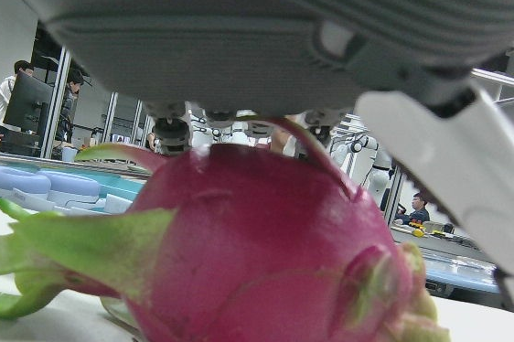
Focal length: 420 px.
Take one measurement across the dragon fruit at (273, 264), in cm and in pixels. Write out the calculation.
Real span ≈ 16.0 cm
Edges: (3, 236), (423, 280)
Apparent span = √((423 - 3)² + (280 - 236)²) = 422 px
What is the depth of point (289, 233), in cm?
13.0
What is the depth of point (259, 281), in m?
0.132
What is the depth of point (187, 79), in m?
0.099
